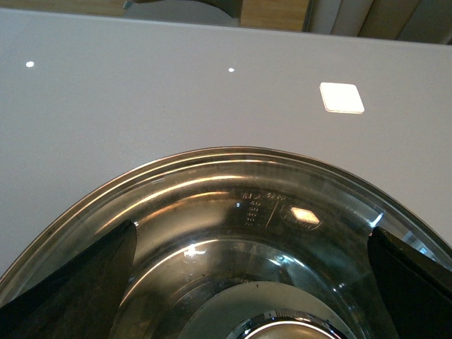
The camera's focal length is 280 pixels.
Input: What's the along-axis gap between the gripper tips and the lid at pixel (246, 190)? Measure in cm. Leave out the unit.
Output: 7.2
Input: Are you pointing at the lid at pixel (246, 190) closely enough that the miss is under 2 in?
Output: Yes.
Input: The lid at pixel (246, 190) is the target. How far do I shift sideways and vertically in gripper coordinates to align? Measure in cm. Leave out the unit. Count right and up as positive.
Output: (0.5, -2.9)
